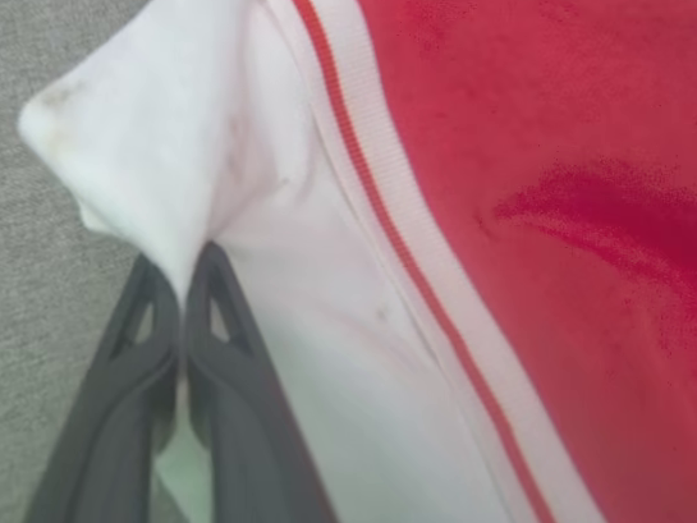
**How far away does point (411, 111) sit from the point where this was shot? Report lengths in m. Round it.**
0.13 m

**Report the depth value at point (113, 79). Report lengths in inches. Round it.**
4 in

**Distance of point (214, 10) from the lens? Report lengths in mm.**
109 mm

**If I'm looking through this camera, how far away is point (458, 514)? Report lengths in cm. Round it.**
11 cm

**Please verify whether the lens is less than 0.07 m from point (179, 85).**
No

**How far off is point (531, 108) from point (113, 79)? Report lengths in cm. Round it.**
8 cm

